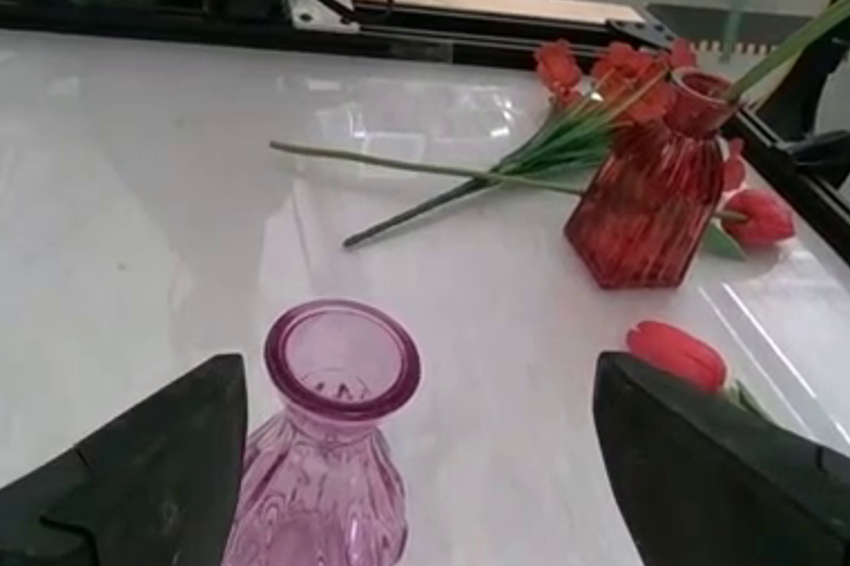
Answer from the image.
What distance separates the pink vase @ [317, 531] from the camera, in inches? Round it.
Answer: roughly 8in
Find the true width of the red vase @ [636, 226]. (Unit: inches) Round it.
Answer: roughly 2in
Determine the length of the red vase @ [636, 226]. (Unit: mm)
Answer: roughly 118mm
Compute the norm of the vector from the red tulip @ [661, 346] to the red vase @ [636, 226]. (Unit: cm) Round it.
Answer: roughly 7cm
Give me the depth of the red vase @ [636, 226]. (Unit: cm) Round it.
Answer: roughly 38cm
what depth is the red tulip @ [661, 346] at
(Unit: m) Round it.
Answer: roughly 0.34m
